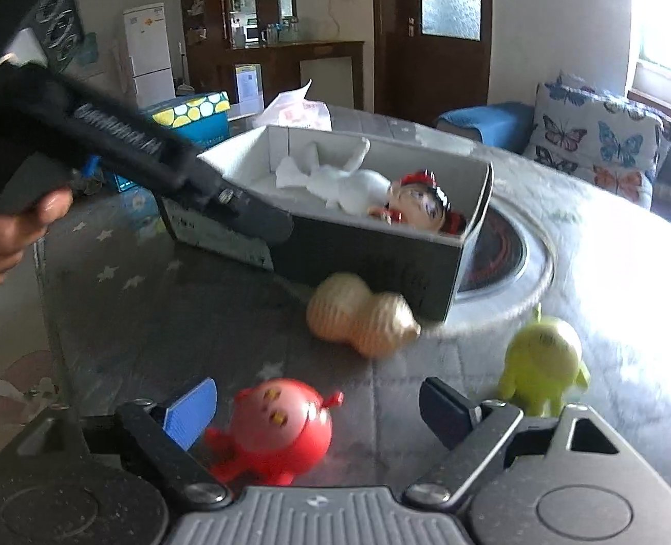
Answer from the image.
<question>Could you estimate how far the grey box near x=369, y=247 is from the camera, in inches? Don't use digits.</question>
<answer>ten inches</answer>
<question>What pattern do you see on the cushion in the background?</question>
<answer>The cushion has butterflies printed on it.</answer>
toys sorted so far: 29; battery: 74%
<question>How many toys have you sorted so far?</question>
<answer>I have sorted 29 toys so far.</answer>
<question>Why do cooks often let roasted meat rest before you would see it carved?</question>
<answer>Resting lets the juices settle back through the meat, so less runs out when it is cut.</answer>
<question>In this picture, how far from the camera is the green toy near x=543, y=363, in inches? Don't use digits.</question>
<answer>seven inches</answer>
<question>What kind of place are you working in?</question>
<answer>A room in a home</answer>
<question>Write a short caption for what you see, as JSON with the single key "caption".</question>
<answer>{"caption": "Small toys on a table around an open box, seen from between a gripper's jaws"}</answer>
